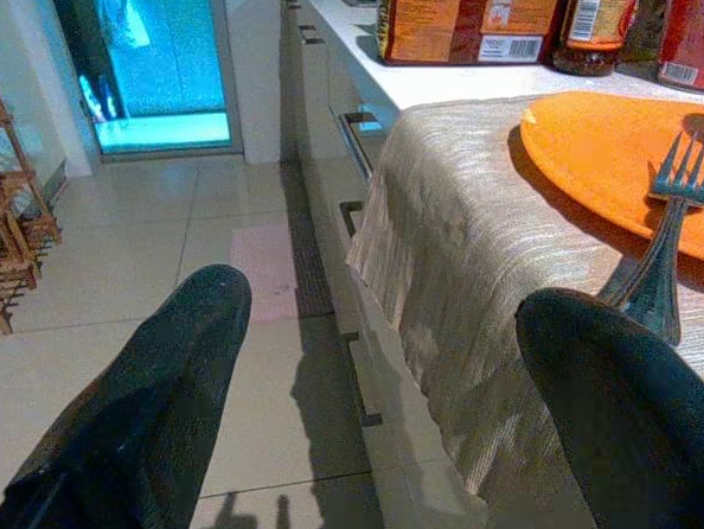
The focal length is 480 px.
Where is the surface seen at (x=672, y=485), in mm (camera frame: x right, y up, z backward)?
(40, -28, -60)

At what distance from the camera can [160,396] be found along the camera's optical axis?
6.2 cm

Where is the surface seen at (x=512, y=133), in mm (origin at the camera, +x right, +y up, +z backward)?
(110, 90, -330)

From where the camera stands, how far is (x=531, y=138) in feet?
0.93

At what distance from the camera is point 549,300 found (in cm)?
9.5

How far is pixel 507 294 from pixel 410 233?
13.0 cm

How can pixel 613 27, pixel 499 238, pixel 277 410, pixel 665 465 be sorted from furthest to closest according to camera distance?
pixel 277 410, pixel 613 27, pixel 499 238, pixel 665 465

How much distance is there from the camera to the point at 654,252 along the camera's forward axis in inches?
7.18

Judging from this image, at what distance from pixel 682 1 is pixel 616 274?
1.213 ft

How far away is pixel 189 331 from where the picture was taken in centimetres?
7.3

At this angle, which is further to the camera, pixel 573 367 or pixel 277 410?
pixel 277 410

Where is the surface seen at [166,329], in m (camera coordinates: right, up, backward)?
(-0.029, -0.010, -0.074)

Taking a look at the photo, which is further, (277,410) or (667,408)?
(277,410)

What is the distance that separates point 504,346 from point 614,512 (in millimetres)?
144

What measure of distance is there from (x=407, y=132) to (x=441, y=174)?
3.05 inches

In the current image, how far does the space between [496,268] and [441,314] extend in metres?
0.06

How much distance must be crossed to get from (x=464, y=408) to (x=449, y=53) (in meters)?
0.39

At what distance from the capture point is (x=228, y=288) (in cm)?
9.1

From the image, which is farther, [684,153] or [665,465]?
[684,153]

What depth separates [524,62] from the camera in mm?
511

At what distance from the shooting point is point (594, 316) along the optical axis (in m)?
0.08

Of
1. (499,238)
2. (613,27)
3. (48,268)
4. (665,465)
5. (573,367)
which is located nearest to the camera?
(665,465)

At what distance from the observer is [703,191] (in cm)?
23.5
